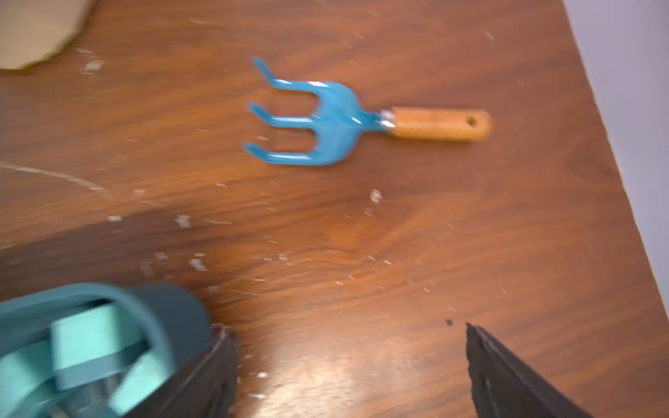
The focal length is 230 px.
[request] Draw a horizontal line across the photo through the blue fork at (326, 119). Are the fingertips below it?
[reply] Yes.
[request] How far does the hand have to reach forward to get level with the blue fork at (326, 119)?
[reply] Estimated 16.0 centimetres.
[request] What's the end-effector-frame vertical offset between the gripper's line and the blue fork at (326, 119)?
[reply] Offset is 6.2 centimetres up.
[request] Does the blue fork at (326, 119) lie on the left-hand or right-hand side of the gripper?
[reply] Left, I think.
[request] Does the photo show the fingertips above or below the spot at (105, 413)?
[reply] In the photo, the fingertips are above the spot at (105, 413).
